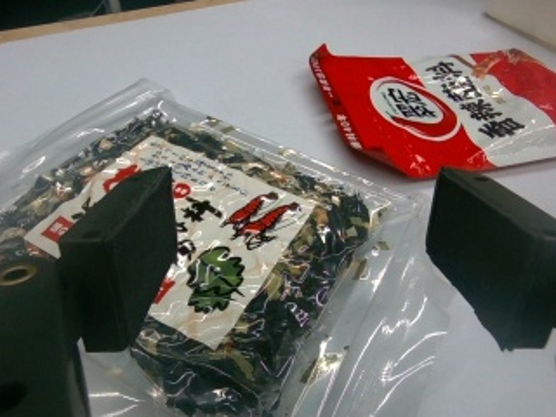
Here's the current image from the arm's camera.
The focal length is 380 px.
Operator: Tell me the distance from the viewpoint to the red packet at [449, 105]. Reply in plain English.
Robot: The red packet at [449, 105] appears at a camera distance of 0.303 metres.
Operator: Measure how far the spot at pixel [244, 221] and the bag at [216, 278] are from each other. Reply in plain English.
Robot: The 3D distance between the spot at pixel [244, 221] and the bag at [216, 278] comes to 0.038 metres.
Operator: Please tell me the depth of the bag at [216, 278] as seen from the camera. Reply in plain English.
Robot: From the viewpoint of this photo, the bag at [216, 278] is 0.176 metres away.
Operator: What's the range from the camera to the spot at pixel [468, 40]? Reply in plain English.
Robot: The distance between the lens and the spot at pixel [468, 40] is 0.403 metres.
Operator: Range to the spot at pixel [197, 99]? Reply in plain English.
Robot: Relative to the camera, the spot at pixel [197, 99] sits at a depth of 0.300 metres.
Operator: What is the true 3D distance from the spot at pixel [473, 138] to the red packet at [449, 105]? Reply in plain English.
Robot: A straight line from the spot at pixel [473, 138] to the red packet at [449, 105] would be 0.042 metres long.
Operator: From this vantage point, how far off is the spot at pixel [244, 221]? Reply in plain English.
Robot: Seen from the camera, the spot at pixel [244, 221] lies at a depth of 0.202 metres.
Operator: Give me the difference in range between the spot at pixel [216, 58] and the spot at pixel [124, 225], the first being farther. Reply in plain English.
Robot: The spot at pixel [216, 58] is farther from the camera than the spot at pixel [124, 225] by 0.272 metres.
